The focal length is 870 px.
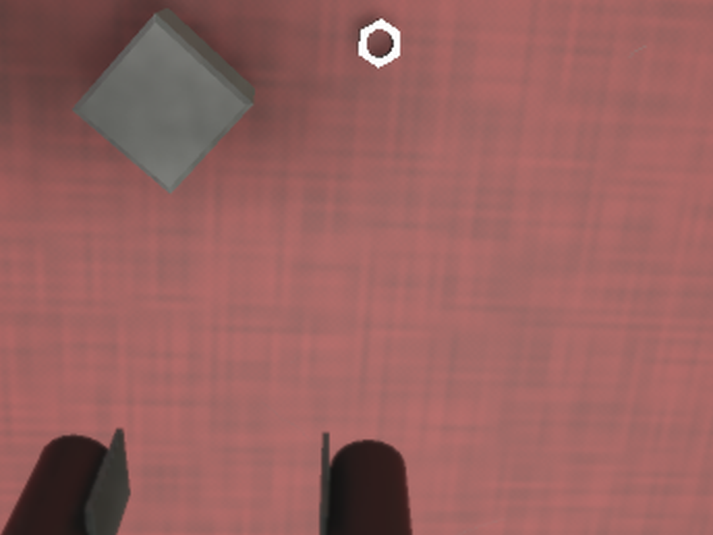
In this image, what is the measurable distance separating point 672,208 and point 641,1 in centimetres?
5.6

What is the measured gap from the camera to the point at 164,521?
0.253 m

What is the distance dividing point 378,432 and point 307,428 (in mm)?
20

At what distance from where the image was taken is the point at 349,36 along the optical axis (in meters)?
0.213

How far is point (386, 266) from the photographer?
0.766ft

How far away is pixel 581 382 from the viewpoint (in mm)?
251

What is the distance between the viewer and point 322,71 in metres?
0.215

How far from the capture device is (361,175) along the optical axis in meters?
0.225

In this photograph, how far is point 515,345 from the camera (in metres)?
0.245

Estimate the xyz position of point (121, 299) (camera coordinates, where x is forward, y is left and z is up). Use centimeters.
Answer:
(22.9, 6.2, -0.8)

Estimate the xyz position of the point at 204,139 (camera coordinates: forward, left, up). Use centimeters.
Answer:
(19.0, 3.3, 2.8)

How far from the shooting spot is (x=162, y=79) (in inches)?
7.27

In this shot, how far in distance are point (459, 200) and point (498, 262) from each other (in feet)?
0.069
